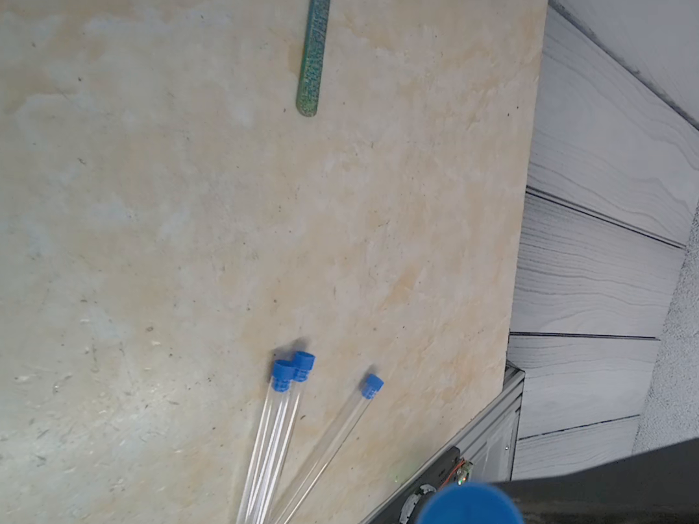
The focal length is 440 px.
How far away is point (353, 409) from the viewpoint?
0.424 metres

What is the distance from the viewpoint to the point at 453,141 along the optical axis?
43.9 centimetres

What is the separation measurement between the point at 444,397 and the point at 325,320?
0.259m

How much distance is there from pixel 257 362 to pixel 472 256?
29.2 cm

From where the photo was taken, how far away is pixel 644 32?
49.2cm

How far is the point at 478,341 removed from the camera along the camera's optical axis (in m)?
0.581

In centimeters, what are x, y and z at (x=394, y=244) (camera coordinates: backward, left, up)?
(-41.2, -4.5, 1.3)

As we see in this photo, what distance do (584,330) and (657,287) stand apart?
0.422ft

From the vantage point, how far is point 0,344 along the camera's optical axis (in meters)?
0.240

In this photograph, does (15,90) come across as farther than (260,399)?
No

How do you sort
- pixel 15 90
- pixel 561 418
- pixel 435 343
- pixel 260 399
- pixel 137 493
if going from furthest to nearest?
pixel 561 418 → pixel 435 343 → pixel 260 399 → pixel 137 493 → pixel 15 90

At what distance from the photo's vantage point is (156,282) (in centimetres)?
27.9

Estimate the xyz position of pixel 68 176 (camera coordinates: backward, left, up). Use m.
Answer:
(-0.245, 0.125, 0.035)

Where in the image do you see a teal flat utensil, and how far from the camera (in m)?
(319, 14), 0.311 m

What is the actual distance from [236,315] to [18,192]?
0.405 ft

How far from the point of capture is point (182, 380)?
302 millimetres

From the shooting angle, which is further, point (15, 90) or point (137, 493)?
point (137, 493)

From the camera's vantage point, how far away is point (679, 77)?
1.553ft
